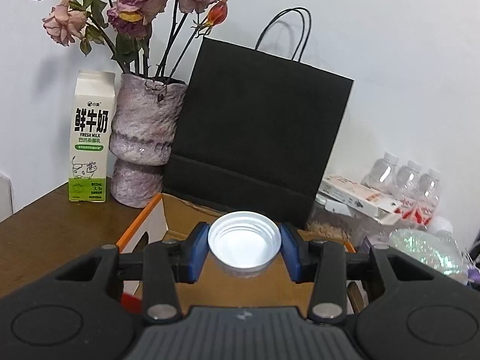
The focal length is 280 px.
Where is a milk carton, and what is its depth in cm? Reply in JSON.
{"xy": [91, 138], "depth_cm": 42.6}
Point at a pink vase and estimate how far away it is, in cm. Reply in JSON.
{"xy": [147, 142], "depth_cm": 45.4}
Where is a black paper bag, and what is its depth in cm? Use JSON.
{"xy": [258, 142], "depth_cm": 44.7}
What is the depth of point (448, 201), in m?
0.555
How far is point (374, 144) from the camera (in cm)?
54.1
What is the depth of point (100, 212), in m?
0.444
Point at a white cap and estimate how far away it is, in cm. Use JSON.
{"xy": [244, 244], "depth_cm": 13.7}
